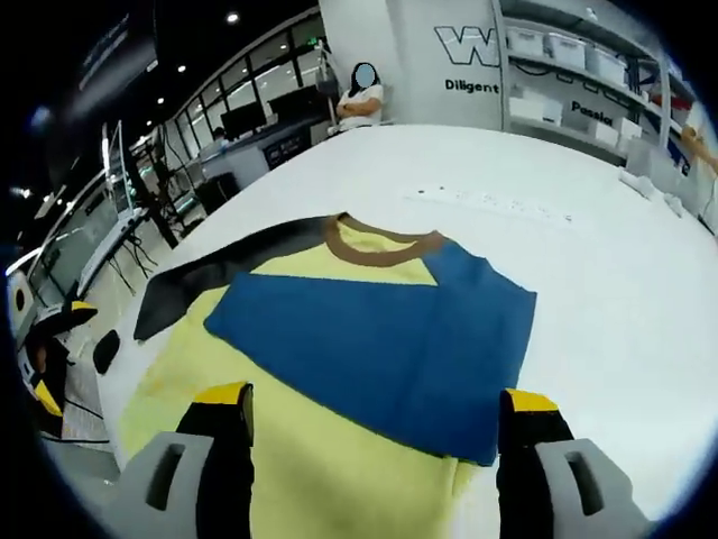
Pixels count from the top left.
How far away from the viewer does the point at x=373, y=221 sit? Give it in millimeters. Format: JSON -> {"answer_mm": 298}
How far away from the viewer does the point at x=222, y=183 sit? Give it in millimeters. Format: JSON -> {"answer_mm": 1879}
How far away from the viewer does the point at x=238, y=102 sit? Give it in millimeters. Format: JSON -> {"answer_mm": 2947}
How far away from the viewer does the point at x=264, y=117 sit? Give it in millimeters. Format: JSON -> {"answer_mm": 2142}
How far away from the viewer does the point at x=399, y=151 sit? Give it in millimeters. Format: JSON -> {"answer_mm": 509}
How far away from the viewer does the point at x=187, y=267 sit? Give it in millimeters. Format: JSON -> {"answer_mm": 263}
